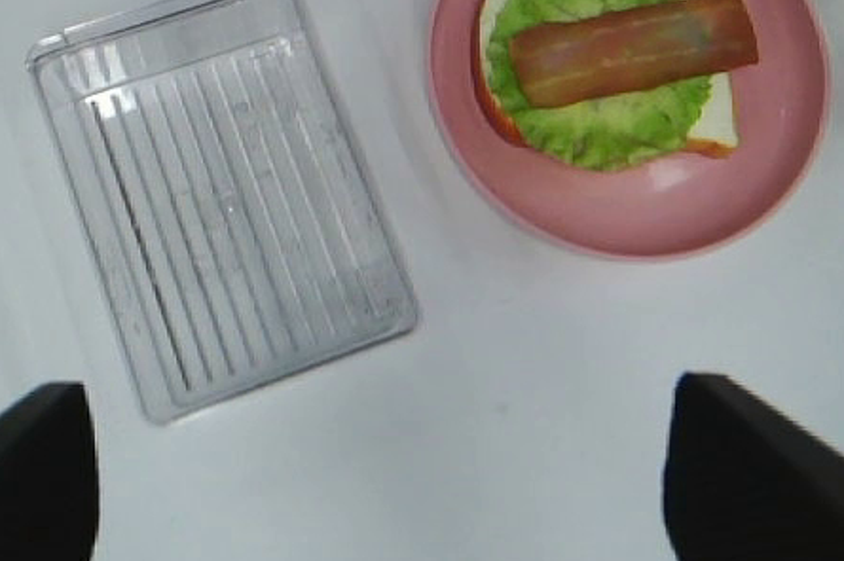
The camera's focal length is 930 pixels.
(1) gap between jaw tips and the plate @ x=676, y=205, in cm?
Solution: 39.9
